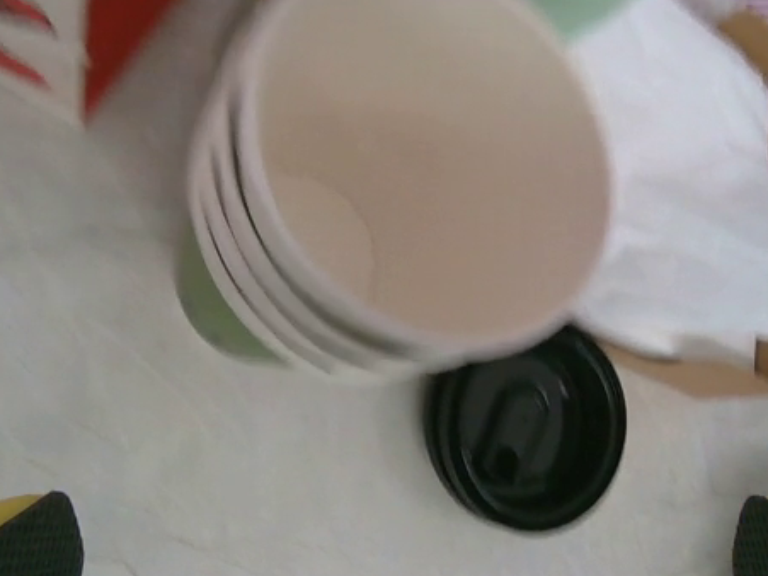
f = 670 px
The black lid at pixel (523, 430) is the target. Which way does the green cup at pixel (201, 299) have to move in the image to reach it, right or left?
right
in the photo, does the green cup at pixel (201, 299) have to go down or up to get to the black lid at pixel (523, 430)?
down
